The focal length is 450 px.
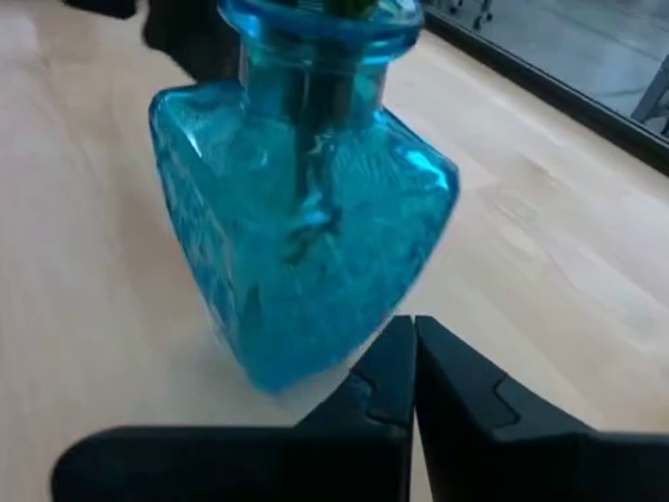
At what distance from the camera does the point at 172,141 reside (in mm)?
122

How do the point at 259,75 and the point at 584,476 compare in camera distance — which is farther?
the point at 259,75

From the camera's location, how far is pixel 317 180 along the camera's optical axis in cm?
10.7

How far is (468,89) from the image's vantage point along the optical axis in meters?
0.421

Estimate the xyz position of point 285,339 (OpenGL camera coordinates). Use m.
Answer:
(-0.013, -0.024, -0.124)

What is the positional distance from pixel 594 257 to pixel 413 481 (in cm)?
18.4

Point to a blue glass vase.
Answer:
(301,222)

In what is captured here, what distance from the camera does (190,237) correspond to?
13.1 cm

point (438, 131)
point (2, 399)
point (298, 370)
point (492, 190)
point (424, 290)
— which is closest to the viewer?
point (298, 370)

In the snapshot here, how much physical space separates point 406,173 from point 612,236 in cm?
23.2

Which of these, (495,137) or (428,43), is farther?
(428,43)

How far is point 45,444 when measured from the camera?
14.7cm

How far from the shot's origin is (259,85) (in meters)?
0.106

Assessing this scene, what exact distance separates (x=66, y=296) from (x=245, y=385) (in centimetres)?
8.4

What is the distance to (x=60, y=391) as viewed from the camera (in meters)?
0.160

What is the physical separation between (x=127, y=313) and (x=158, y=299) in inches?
0.50

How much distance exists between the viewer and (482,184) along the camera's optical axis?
0.300 meters

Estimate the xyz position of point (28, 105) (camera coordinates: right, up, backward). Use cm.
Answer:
(-18.6, 8.9, -28.9)
